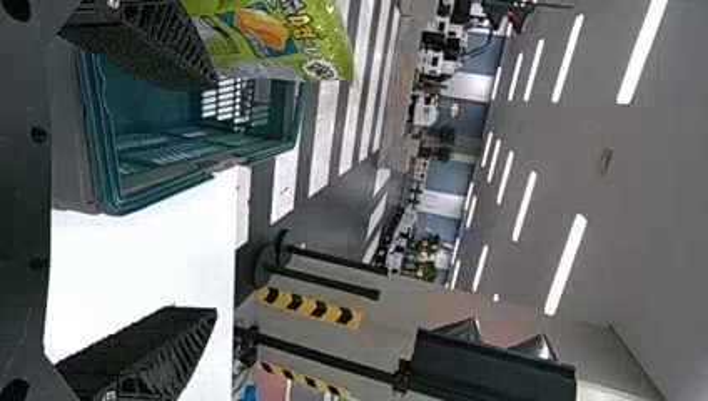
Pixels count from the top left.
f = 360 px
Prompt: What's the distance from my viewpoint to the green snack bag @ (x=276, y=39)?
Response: Approximately 14 in.

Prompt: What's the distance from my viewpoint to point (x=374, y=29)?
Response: Approximately 174 in.

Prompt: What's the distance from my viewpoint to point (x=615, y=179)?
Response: Approximately 130 in.

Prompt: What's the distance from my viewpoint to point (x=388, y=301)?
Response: Approximately 111 in.

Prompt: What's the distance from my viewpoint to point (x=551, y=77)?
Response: Approximately 245 in.

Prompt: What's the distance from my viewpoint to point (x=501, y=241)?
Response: Approximately 286 in.

